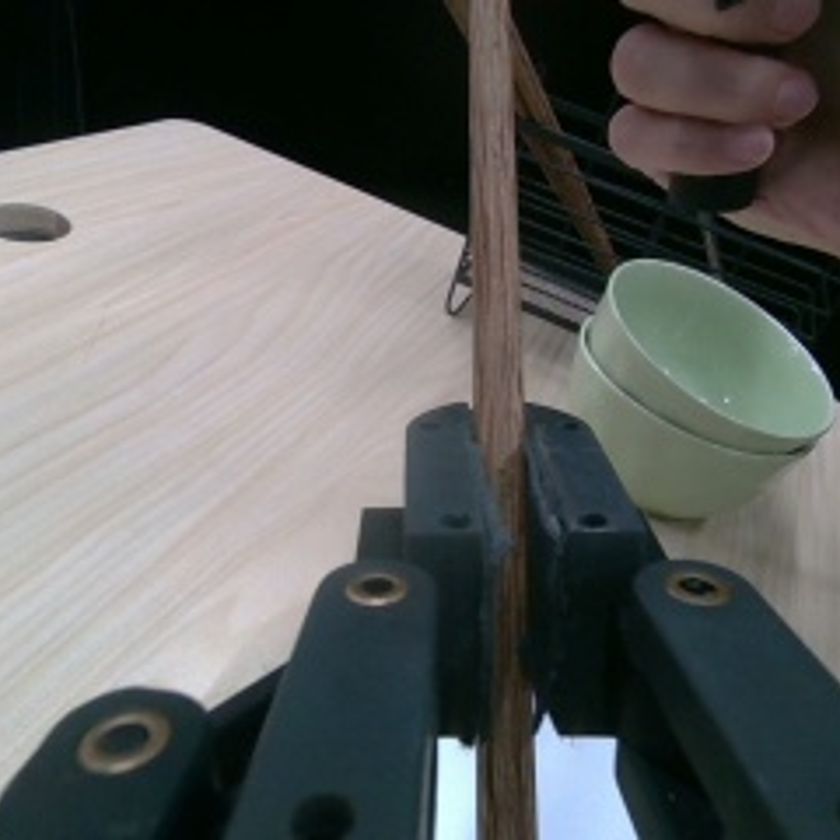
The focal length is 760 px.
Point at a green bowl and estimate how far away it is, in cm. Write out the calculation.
Pixel: (691, 477)
Edges: (573, 390), (746, 495)
Apparent size = √((746 - 573)² + (495 - 390)²) = 202 px
Physical size ≈ 9.1 cm
Distance = focal length · physical size / apparent size = 760 · 9.1 / 202 = 34.2 cm
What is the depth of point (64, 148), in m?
0.536
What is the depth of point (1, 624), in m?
0.238
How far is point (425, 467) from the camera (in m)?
0.091
